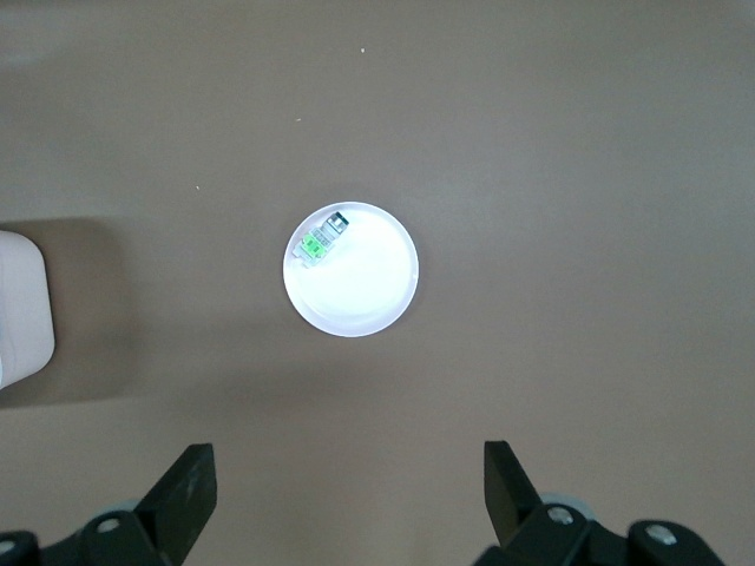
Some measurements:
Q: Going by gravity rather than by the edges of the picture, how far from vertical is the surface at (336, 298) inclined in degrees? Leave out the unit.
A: 89
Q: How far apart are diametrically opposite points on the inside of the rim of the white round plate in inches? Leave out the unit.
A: 6.8
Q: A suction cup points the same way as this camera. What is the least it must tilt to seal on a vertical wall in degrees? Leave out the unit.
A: 86
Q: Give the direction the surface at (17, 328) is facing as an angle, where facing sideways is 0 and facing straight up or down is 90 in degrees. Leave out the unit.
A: 11
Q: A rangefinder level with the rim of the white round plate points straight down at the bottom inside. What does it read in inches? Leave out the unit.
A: 0.6
